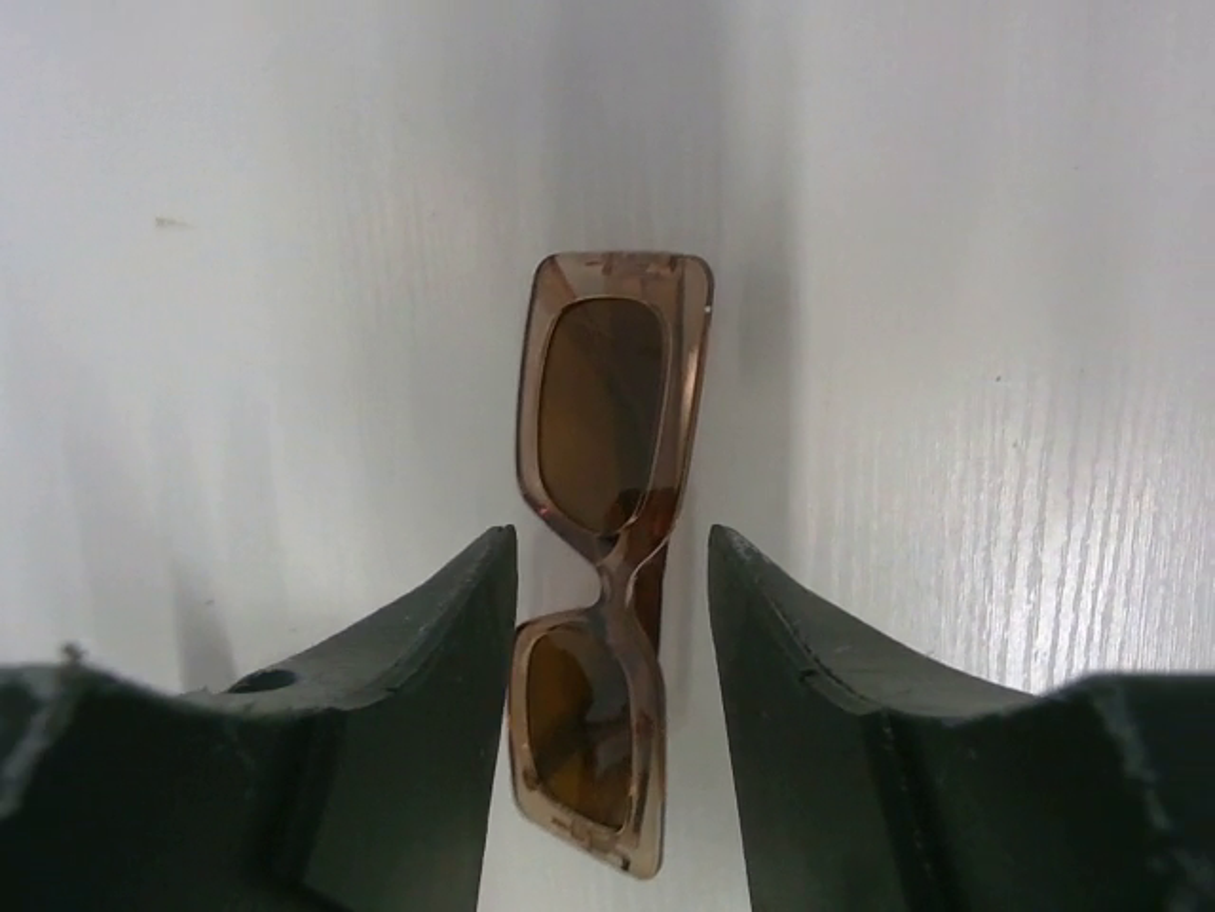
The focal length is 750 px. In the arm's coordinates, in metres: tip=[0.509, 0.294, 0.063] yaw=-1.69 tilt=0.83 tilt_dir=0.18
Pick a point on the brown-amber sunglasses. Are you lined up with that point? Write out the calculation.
Brown-amber sunglasses: pixel (604, 409)
Spot straight below the gripper: (623, 514)
Error right in the picture: about -0.005 m
Error up in the picture: about 0.024 m
Picture right, in the arm's axes = (cos(yaw), sin(yaw)) = (cos(-1.69), sin(-1.69)) = (-0.119, -0.993)
Picture up, in the arm's axes = (-sin(yaw), cos(yaw)) = (0.993, -0.119)
Move = error right * picture right + error up * picture up = -0.005 * (-0.119, -0.993) + 0.024 * (0.993, -0.119) = (0.024, 0.002) m
Goal = tip + move = (0.509, 0.294) + (0.024, 0.002) = (0.533, 0.296) m
Length of the move = sqrt(0.024^2 + 0.002^2) = 0.024 m
Lined up (within 0.02 m)? 0.024 >= 0.02, so no
